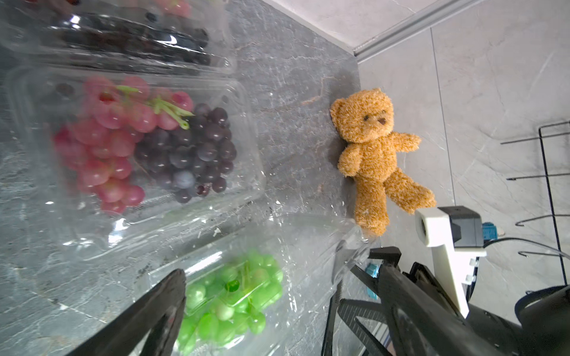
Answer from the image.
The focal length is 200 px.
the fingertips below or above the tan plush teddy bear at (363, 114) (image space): Below.
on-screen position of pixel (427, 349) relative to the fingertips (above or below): Below.
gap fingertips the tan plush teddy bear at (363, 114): 407 mm.
